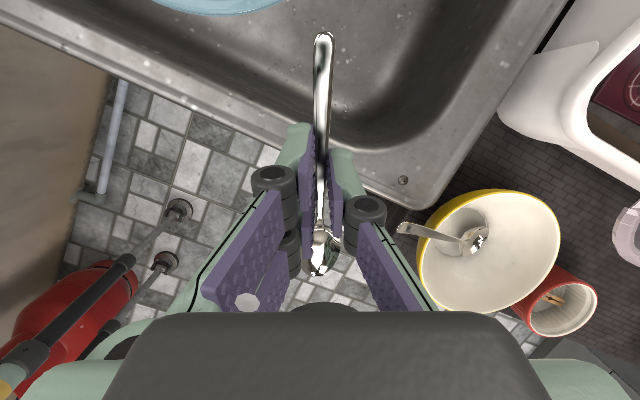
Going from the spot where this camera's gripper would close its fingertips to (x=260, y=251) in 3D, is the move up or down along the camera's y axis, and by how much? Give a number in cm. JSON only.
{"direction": "down", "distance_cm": 2.3}

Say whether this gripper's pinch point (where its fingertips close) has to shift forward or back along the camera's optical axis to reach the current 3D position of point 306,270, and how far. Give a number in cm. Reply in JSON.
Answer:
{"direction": "forward", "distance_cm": 4.9}

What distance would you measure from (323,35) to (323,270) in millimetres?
135

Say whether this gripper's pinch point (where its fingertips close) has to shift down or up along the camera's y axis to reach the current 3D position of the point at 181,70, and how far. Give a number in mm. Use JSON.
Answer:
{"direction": "up", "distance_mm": 96}

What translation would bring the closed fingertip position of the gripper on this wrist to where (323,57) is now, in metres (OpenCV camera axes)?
(0.001, -0.050, -0.017)

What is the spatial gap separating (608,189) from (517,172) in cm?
12.6

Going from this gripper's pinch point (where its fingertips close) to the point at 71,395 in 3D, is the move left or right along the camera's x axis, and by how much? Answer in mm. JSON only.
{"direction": "left", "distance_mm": 33}

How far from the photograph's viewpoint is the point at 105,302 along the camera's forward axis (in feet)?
3.212

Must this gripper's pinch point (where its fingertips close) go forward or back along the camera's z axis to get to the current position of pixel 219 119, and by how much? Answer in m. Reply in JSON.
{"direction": "forward", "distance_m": 0.102}

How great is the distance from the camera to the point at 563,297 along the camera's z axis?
0.389 meters

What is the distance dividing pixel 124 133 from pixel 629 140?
4.063 ft

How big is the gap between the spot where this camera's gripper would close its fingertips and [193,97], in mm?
163

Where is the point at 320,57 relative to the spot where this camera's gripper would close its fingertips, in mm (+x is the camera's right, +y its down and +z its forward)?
(0, -50, -17)

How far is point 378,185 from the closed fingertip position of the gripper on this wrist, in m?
0.144

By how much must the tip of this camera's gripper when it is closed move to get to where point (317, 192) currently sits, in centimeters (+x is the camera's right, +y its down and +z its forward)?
(-0.2, 0.6, 1.1)

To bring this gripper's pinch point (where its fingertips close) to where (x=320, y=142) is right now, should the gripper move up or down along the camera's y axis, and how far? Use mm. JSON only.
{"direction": "up", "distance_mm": 18}

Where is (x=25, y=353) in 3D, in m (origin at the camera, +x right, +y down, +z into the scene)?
(-0.496, 0.258, 0.463)

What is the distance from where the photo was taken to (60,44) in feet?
0.689

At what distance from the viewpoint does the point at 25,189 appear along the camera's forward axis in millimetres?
784

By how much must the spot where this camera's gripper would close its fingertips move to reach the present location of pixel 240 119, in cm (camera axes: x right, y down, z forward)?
(-6.9, -6.0, 10.6)
